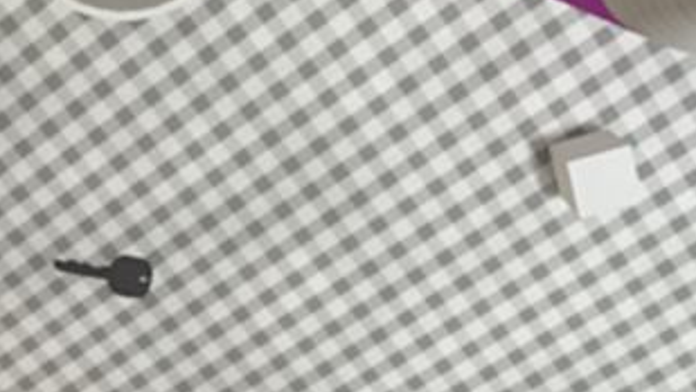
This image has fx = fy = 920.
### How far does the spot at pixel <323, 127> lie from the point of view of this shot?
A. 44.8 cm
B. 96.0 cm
A

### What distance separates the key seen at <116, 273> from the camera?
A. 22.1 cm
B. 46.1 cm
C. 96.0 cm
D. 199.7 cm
B

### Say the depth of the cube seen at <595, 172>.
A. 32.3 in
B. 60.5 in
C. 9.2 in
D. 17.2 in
D

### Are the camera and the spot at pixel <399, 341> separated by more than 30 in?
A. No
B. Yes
A

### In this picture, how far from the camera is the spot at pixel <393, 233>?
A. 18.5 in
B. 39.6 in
A

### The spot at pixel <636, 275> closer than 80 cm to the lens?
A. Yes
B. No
A

